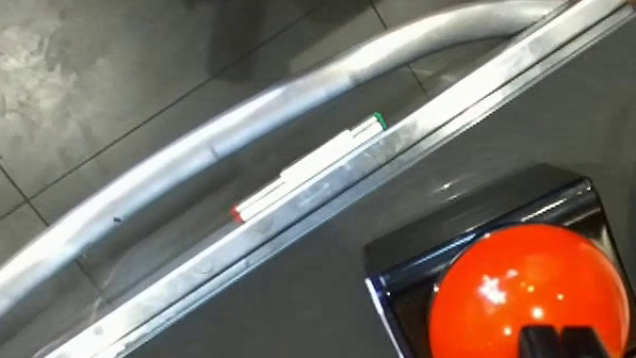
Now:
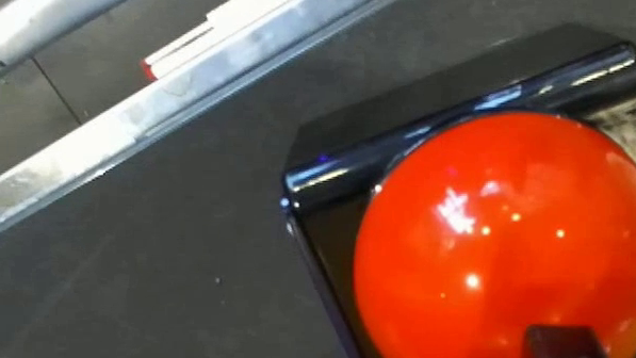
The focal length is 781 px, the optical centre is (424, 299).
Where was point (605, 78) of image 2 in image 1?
[573, 199]
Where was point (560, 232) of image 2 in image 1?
[560, 296]
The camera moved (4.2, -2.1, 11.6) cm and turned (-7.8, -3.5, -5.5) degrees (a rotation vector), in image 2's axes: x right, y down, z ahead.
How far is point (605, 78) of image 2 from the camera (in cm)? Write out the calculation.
In image 1: (573, 199)
Lens distortion: small
With the camera's turn undone = (573, 199) rotated by (7.8, 3.5, 5.5) degrees = (642, 104)
Parallax in x = 642 - 605 = 37 px
Pixels from centre = 642 - 424 = 218 px
Depth = (focal length · move right - pixels from centre · move ahead) / parallax = (781 · 4.2 - 218 · 11.6) / 37 = (3280.2 - 2528.8) / 37 = 751.4 / 37 = 20.3 cm
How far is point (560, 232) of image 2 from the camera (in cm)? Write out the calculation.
In image 1: (560, 296)
Lens distortion: small
With the camera's turn undone = (560, 296) rotated by (7.8, 3.5, 5.5) degrees = (616, 204)
Parallax in x = 616 - 560 = 56 px
Pixels from centre = 616 - 424 = 192 px
Depth = (focal length · move right - pixels from centre · move ahead) / parallax = (781 · 4.2 - 192 · 11.6) / 56 = (3280.2 - 2227.2) / 56 = 1053 / 56 = 18.8 cm
